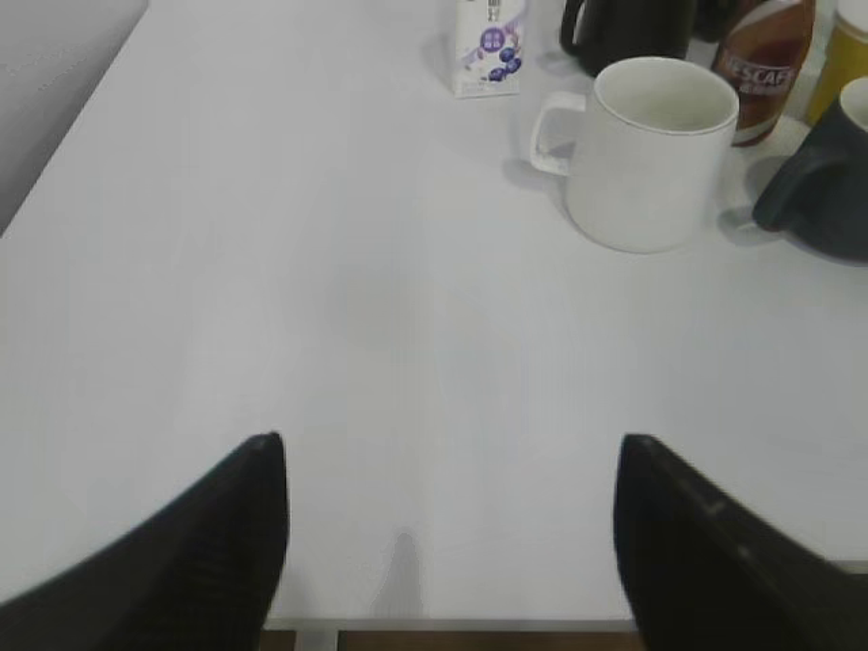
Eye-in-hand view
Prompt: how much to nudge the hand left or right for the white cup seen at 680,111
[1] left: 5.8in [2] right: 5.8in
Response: 2

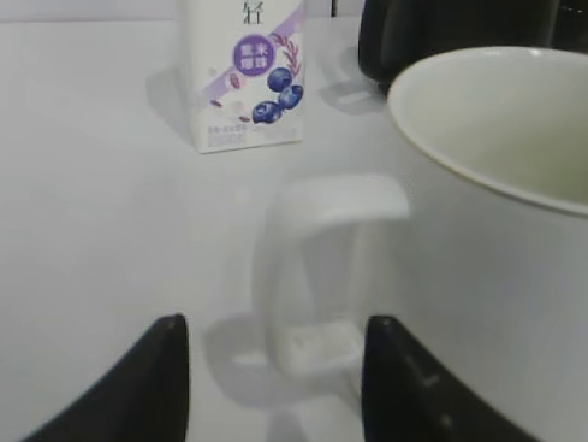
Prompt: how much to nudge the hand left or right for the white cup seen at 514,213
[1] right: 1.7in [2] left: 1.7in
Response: 1

